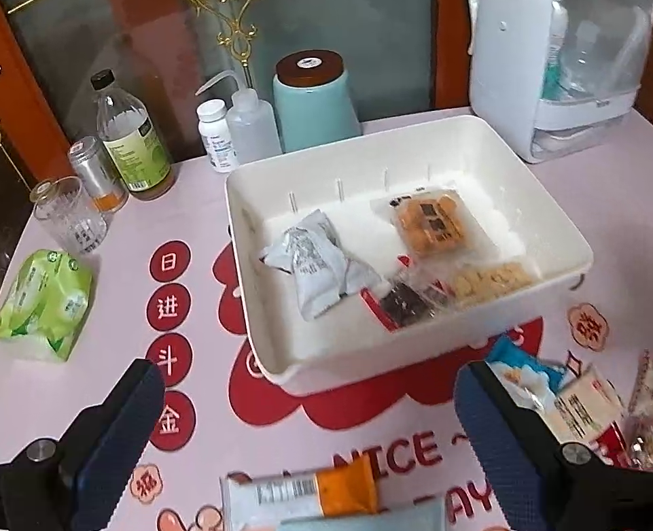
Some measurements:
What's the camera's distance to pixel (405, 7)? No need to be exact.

Around 52 centimeters.

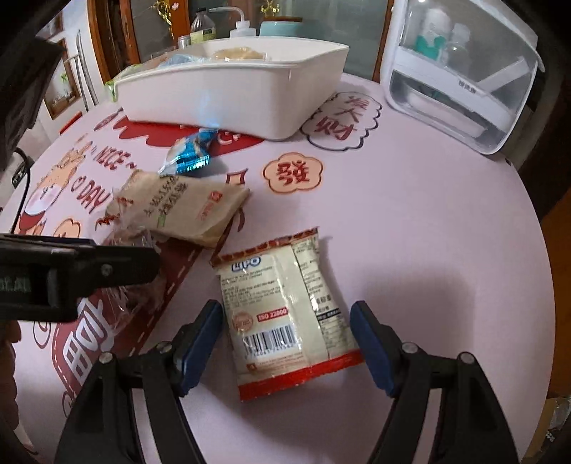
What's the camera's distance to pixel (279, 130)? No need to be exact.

Around 19 centimeters.

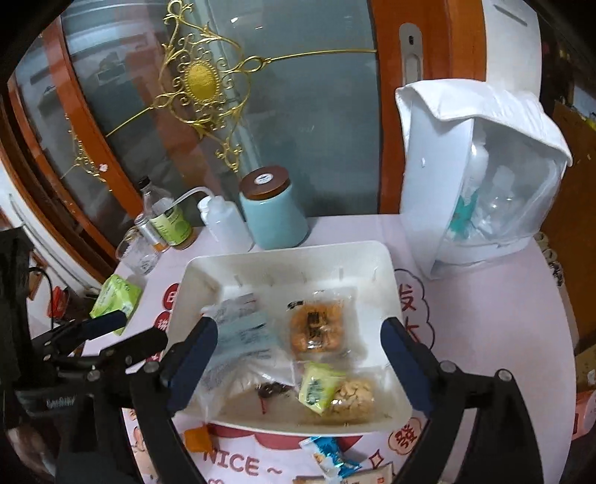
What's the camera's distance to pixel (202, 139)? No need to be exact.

Around 38 centimeters.

